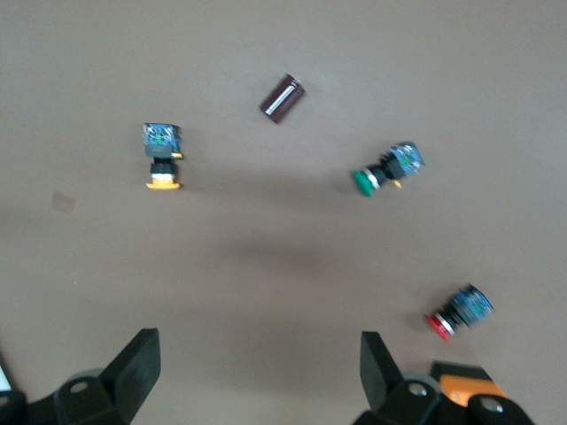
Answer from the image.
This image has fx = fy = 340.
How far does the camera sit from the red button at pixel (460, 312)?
17.7 in.
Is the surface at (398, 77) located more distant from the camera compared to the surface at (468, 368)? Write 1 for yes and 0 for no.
0
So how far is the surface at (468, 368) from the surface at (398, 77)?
16.3 in.
